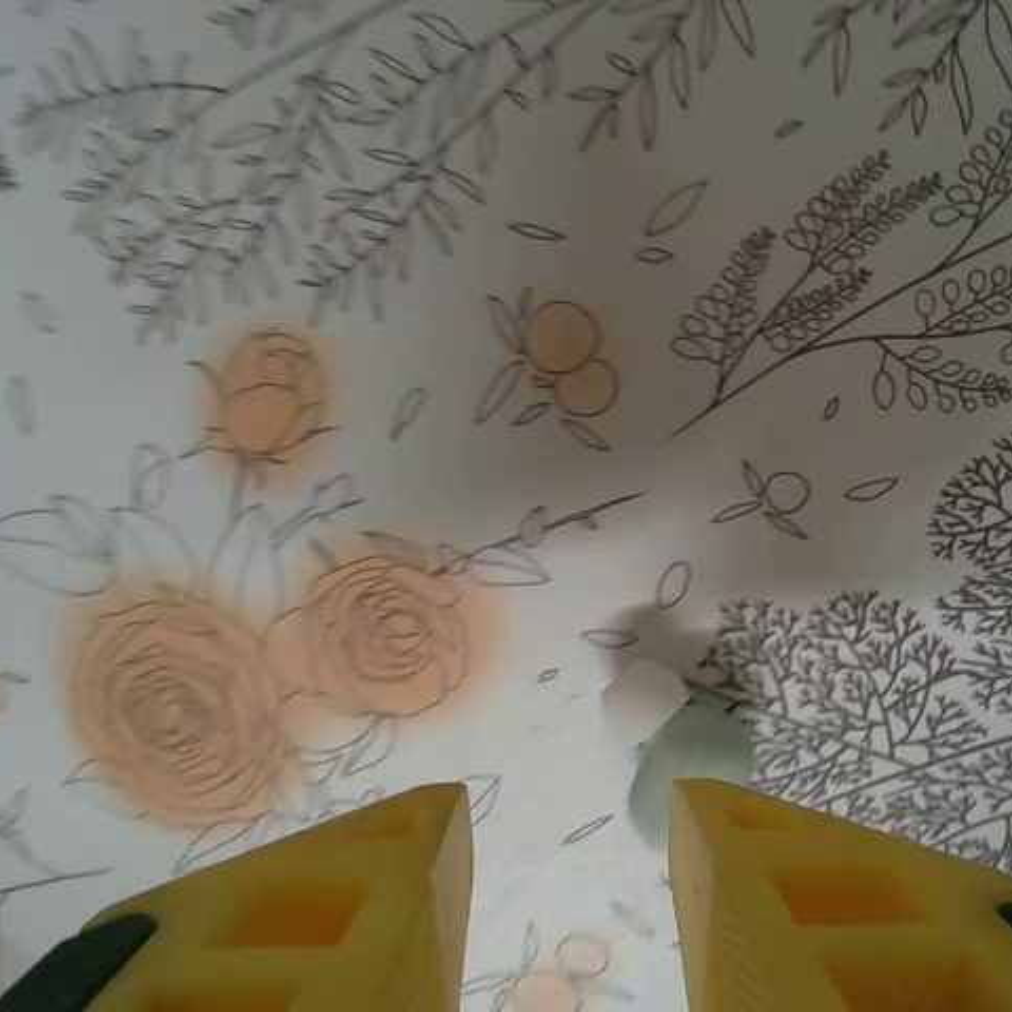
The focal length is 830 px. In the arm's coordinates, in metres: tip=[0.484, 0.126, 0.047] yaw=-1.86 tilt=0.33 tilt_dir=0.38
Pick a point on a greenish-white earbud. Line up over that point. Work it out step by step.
Greenish-white earbud: pixel (656, 701)
Spot straight below the gripper: (608, 710)
Error right in the picture ≈ 0.008 m
Error up in the picture ≈ 0.002 m
Picture right, in the arm's axes = (cos(yaw), sin(yaw)) = (cos(-1.86), sin(-1.86)) = (-0.285, -0.958)
Picture up, in the arm's axes = (-sin(yaw), cos(yaw)) = (0.958, -0.285)
Move = error right × picture right + error up × picture up = 0.008 × (-0.285, -0.958) + 0.002 × (0.958, -0.285) = (0.000, -0.008) m
Target = tip + move = (0.484, 0.126) + (0.000, -0.008) = (0.484, 0.118) m
Distance to move = √(0.000² + (-0.008)²) = 0.008 m
Lined up before the move (within 0.02 m)? 0.008 < 0.02, so yes
